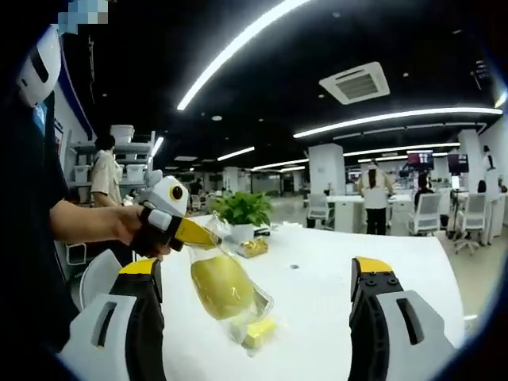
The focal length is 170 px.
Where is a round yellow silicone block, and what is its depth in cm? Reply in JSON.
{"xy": [225, 290], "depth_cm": 13.2}
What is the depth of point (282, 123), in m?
3.683
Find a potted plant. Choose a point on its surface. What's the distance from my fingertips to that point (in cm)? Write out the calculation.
Where the fingertips would meet: at (269, 256), depth ≈ 12.8 cm
Potted plant: at (246, 210), depth ≈ 95.6 cm
Ahead = object depth − fingertip depth = 95.6 − 12.8 = 82.8 cm
Right of the fingertips ≈ -6.5 cm
Down from the fingertips ≈ 7.7 cm
Distance = √(ahead² + right² + down²) = √(82.8² + (-6.5)² + 7.7²) = 83.4 cm
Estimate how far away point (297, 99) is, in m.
2.629
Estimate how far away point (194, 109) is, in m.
2.917
